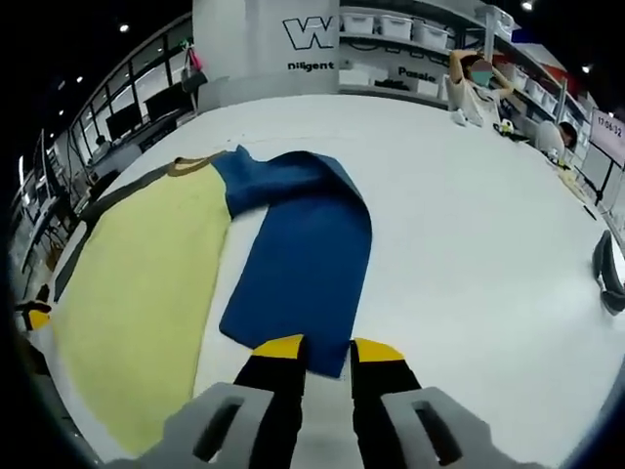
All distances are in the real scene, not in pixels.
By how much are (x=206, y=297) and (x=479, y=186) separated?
0.379 metres

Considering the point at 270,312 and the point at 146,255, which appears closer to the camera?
the point at 270,312

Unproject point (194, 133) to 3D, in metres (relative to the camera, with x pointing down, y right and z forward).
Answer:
(-0.357, -0.411, 0.490)

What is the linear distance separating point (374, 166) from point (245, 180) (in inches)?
6.76

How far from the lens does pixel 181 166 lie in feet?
0.990

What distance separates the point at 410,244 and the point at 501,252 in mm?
116

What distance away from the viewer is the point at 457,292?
0.459ft

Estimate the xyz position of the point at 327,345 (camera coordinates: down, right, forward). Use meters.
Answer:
(0.064, 0.002, 0.121)

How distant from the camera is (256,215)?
204mm

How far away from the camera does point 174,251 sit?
171 millimetres

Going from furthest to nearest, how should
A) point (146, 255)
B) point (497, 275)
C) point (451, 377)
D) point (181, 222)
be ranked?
1. point (181, 222)
2. point (146, 255)
3. point (497, 275)
4. point (451, 377)

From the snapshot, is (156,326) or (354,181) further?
(354,181)

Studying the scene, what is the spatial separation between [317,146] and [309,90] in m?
2.365

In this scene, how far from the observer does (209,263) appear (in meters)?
0.161

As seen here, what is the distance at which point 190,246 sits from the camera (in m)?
0.173

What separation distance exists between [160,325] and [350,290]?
15.9 centimetres

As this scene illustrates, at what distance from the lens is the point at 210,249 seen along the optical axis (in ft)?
0.555

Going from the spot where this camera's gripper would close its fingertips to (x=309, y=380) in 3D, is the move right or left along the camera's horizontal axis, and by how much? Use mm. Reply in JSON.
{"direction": "left", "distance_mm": 20}

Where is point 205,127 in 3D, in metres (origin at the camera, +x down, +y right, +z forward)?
(-0.390, -0.391, 0.517)

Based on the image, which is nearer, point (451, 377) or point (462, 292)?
point (451, 377)

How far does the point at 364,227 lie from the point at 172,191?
0.285m

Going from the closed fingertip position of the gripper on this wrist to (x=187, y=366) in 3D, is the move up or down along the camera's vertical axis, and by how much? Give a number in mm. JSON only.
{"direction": "down", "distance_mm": 31}

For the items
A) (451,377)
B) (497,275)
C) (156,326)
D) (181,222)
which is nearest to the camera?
(451,377)

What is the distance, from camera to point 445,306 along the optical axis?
0.133 meters

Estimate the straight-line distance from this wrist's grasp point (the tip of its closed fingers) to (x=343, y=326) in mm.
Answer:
2

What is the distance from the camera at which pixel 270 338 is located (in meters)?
0.123

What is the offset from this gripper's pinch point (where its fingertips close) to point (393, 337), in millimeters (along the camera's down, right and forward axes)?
(6, 35, -5)
